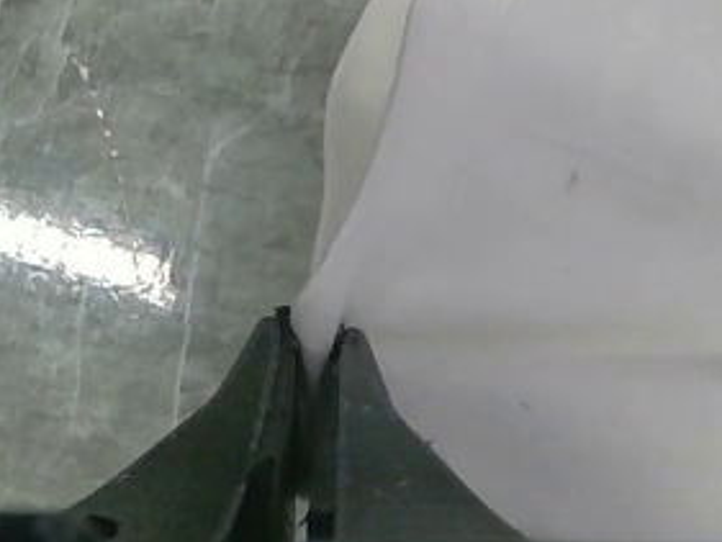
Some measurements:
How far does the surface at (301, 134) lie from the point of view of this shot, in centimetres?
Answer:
I'd estimate 21.5 centimetres.
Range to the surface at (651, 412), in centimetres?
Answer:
Approximately 22.7 centimetres.
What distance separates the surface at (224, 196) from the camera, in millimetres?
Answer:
I'd say 218 millimetres.
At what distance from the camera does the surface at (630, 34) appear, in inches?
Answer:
I'd estimate 8.0 inches.
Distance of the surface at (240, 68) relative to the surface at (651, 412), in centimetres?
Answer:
Looks like 11.8 centimetres.
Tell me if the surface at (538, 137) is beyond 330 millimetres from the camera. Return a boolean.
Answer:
false
